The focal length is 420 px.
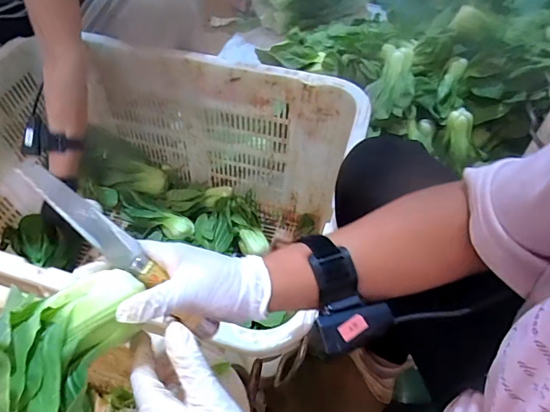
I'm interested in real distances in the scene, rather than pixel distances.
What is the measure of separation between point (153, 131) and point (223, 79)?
24.9 centimetres

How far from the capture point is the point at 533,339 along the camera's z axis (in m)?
0.257

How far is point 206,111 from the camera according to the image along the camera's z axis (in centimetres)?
81.3

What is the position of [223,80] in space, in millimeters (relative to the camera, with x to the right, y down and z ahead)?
(-92, -223, 733)

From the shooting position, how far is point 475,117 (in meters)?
0.922

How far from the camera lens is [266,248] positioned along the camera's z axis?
854 millimetres

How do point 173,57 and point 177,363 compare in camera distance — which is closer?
point 177,363

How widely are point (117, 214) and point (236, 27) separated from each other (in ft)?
2.703

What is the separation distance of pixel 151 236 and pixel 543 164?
2.384 feet

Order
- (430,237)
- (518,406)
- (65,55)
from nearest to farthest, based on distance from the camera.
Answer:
(518,406) < (430,237) < (65,55)

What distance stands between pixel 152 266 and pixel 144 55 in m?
0.536

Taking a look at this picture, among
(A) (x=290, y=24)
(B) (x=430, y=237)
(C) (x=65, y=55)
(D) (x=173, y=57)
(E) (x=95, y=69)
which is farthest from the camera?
(A) (x=290, y=24)

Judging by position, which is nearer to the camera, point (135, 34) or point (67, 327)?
point (67, 327)

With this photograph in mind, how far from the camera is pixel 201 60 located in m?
0.712

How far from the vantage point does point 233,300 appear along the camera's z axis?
327 millimetres

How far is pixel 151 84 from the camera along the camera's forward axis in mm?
796

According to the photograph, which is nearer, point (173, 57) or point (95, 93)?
point (173, 57)

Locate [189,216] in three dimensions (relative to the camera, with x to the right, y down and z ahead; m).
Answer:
(-0.188, 0.022, 0.901)

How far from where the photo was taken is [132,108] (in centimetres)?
86.4

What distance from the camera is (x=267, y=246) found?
0.857 m

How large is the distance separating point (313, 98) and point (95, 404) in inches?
24.34

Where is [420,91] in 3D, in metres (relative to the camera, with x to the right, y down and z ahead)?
(0.300, -0.238, 0.884)

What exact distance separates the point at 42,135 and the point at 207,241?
1.170ft
